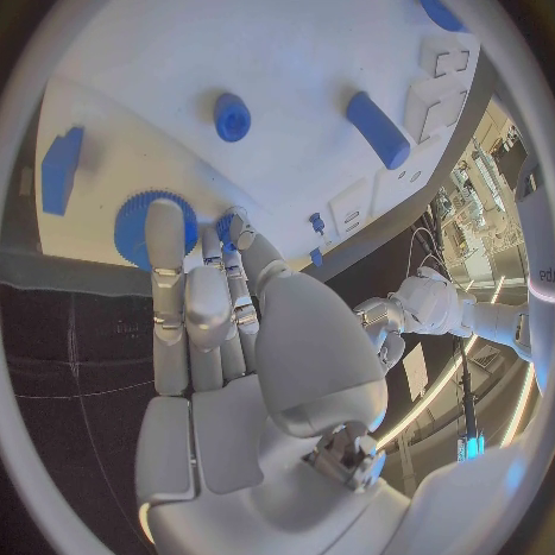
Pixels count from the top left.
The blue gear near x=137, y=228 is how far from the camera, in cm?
7.4 centimeters
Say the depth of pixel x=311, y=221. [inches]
7.6 inches
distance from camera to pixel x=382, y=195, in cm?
19.8 centimeters
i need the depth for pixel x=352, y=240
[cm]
35.4 centimeters
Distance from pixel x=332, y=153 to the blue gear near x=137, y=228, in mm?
135 millimeters
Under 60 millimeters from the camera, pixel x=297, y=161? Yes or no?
no
